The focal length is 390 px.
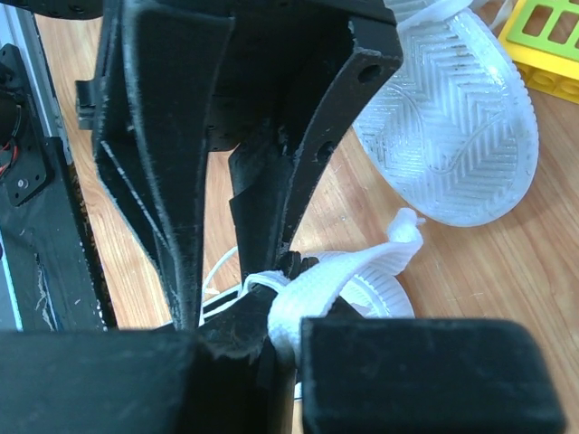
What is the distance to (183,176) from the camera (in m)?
0.116

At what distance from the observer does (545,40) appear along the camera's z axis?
0.202 m

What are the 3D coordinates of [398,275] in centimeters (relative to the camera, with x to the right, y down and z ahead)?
(7.6, 4.0, 26.5)

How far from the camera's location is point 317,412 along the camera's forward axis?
0.029 m

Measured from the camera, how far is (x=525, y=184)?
19.3 cm

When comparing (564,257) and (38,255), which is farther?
(38,255)

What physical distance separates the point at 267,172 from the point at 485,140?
0.119 metres

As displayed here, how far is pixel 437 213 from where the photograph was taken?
23.1 cm

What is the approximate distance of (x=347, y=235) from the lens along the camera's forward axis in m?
0.284

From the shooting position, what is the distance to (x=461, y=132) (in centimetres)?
19.7

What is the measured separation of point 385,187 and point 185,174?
0.186 meters

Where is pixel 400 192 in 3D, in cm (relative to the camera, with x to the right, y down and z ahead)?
(7.0, -1.6, 24.0)

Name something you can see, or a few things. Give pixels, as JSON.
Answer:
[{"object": "lace", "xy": [344, 276]}]

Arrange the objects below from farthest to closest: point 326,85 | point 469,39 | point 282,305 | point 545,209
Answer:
point 545,209
point 469,39
point 326,85
point 282,305

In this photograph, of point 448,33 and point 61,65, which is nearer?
point 448,33

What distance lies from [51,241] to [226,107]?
38.8 cm

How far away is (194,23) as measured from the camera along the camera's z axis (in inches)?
3.30

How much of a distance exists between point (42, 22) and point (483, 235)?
54.6 centimetres
